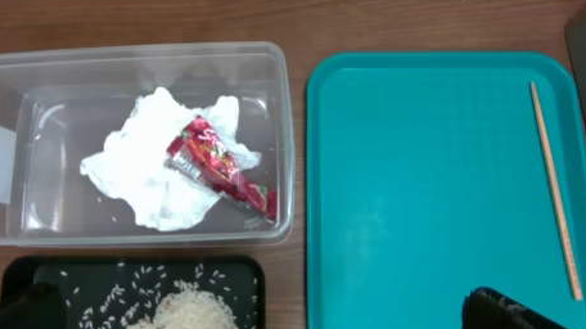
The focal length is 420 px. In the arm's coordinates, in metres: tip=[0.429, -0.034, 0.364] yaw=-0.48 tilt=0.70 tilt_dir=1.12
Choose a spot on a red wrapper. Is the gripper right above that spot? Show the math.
Red wrapper: pixel (201, 157)
Going straight down, the gripper lands at: (269, 269)
Error right in the image ≈ -0.071 m
Error up in the image ≈ 0.111 m
Image right, in the arm's axes = (cos(yaw), sin(yaw)) = (cos(-0.48), sin(-0.48)) = (0.887, -0.462)
Image up, in the arm's axes = (-sin(yaw), cos(yaw)) = (0.462, 0.887)
Move = error right · image right + error up · image up = -0.071 · (0.887, -0.462) + 0.111 · (0.462, 0.887) = (-0.012, 0.131) m
New position = tip + move = (0.429, -0.034) + (-0.012, 0.131) = (0.417, 0.097) m
Distance to move = √((-0.012)² + 0.131²) = 0.132 m
Lined up (within 0.02 m)? 0.132 ≥ 0.02, so no
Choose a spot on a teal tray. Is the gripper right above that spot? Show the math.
Teal tray: pixel (432, 219)
Going straight down, the gripper lands at: (269, 269)
Error right in the image ≈ 0.178 m
Error up in the image ≈ 0.055 m
Image right, in the arm's axes = (cos(yaw), sin(yaw)) = (cos(-0.48), sin(-0.48)) = (0.887, -0.462)
Image up, in the arm's axes = (-sin(yaw), cos(yaw)) = (0.462, 0.887)
Move = error right · image right + error up · image up = 0.178 · (0.887, -0.462) + 0.055 · (0.462, 0.887) = (0.183, -0.033) m
New position = tip + move = (0.429, -0.034) + (0.183, -0.033) = (0.612, -0.067) m
Distance to move = √(0.183² + (-0.033)²) = 0.186 m
Lined up (within 0.02 m)? 0.186 ≥ 0.02, so no
